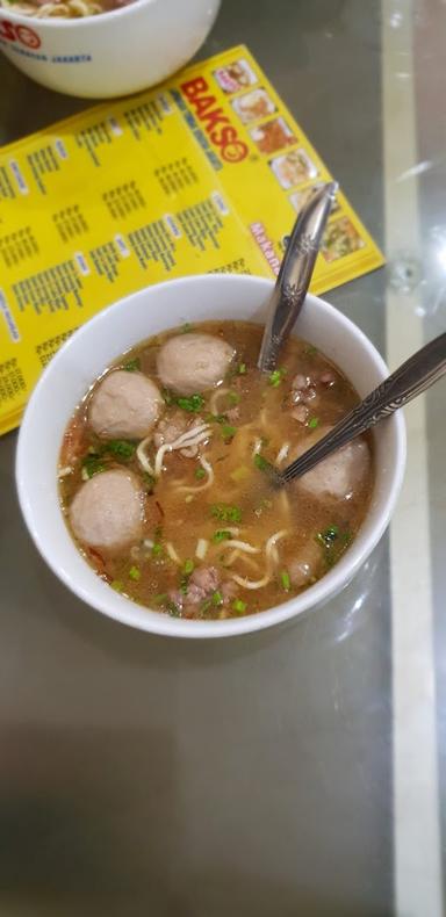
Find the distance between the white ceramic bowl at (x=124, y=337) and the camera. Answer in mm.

463 millimetres

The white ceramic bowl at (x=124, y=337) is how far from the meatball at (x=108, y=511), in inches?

3.3 inches

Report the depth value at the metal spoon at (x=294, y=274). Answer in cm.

41.1 centimetres

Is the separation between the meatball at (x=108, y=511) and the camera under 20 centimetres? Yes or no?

no

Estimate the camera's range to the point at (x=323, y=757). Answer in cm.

47.0 centimetres

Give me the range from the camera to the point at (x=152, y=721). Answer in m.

0.481 metres

